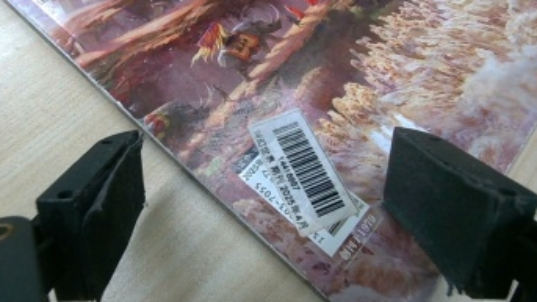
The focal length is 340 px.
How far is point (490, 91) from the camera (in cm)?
12.4
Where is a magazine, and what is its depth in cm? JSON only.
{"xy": [271, 46], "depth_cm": 13.4}
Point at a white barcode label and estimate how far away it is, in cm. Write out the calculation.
Pixel: (306, 180)
Edge pixels: (275, 118), (330, 224)
Span in pixels = sqrt((330 - 275)^2 + (224 - 118)^2) = 119 px
Actual span ≈ 3.9 cm
Depth = focal length * actual span / span in pixels = 340 * 3.9 / 119 = 11.1 cm
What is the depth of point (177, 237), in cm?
10.5
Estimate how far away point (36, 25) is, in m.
0.15
